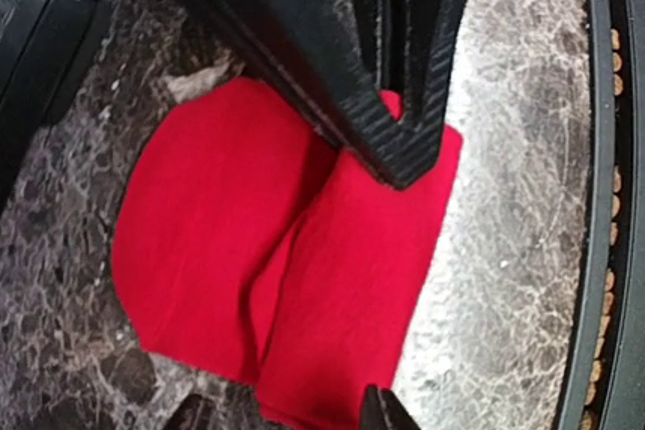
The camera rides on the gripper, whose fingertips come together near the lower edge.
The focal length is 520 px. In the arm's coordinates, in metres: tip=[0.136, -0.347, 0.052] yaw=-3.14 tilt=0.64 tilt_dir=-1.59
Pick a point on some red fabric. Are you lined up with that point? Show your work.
Red fabric: pixel (271, 266)
Spot straight below the gripper: (286, 383)
Error right in the image ≈ -0.003 m
Error up in the image ≈ 0.028 m
Image right, in the arm's axes = (cos(yaw), sin(yaw)) = (cos(-3.14), sin(-3.14)) = (-1.000, -0.002)
Image up, in the arm's axes = (-sin(yaw), cos(yaw)) = (0.002, -1.000)
Move = error right × image right + error up × image up = -0.003 × (-1.000, -0.002) + 0.028 × (0.002, -1.000) = (0.003, -0.028) m
Target = tip + move = (0.136, -0.347) + (0.003, -0.028) = (0.139, -0.375) m
Length of the move = √(0.003² + (-0.028)²) = 0.028 m
Lined up (within 0.02 m)? 0.028 ≥ 0.02, so no
